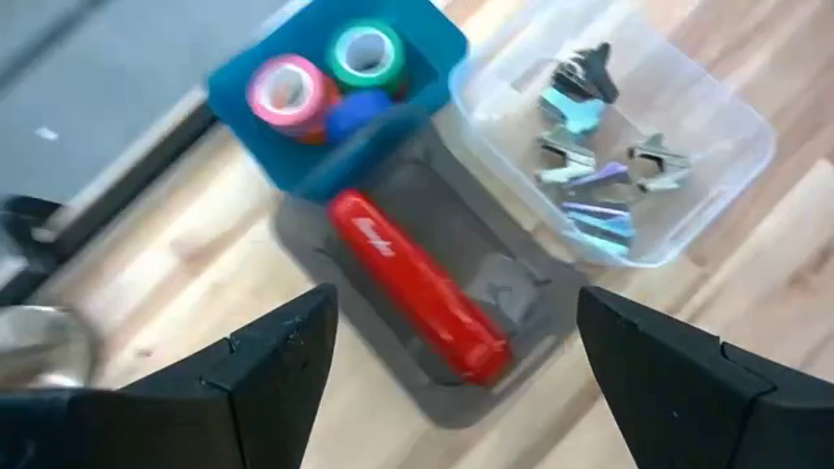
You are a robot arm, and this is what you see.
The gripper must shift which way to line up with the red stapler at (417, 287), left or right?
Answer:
left
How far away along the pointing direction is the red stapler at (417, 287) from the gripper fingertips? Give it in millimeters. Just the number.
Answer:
163
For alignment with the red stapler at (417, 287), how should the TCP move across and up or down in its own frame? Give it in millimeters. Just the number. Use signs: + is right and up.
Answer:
-12, -74
